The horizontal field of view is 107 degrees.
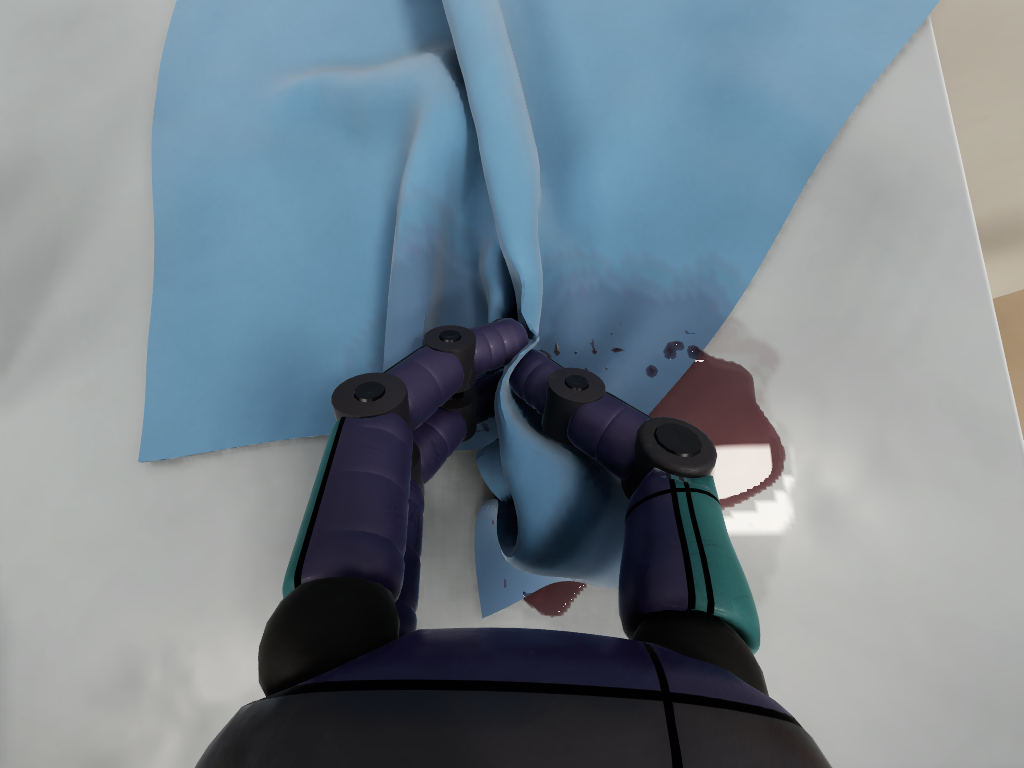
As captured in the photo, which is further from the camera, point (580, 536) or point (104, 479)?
point (104, 479)

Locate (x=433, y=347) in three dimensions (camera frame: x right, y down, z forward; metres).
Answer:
(-0.015, -0.007, 0.074)

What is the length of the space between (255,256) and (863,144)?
0.181m

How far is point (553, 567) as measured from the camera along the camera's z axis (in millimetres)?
70

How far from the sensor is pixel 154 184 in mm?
118

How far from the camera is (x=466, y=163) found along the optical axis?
9.7cm

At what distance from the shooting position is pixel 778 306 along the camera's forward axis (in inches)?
4.09

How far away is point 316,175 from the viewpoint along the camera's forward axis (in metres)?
0.117

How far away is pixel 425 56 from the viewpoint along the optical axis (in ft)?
0.341

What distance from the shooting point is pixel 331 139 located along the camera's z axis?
0.387ft

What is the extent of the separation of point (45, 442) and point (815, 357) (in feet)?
0.712

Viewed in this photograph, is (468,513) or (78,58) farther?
(78,58)

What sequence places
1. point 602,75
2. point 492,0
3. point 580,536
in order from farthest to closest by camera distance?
point 602,75 > point 492,0 > point 580,536

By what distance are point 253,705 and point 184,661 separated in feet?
0.343

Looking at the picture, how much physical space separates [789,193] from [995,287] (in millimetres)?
712

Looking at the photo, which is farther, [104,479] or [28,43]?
[28,43]

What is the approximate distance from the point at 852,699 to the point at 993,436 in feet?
0.243

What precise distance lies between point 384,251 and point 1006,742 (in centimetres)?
19.4

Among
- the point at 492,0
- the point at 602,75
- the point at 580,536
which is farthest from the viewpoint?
the point at 602,75

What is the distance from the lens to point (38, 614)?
4.02 inches

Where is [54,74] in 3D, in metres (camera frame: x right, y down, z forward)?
(-0.156, -0.105, 0.129)

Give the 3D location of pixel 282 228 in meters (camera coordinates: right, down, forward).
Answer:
(-0.069, -0.047, 0.115)

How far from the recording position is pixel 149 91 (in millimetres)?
126
